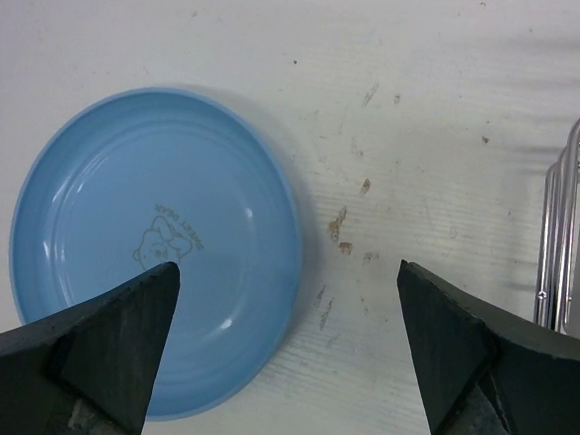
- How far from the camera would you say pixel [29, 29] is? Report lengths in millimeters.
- Pixel [29, 29] sits about 301 millimeters away.
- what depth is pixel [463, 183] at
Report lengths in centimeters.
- I'd estimate 21.3 centimeters.
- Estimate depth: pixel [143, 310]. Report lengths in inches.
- It's about 4.7 inches away.
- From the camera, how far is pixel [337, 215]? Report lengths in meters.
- Somewhere near 0.231 meters.
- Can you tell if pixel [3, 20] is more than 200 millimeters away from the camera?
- Yep
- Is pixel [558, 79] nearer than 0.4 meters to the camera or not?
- Yep
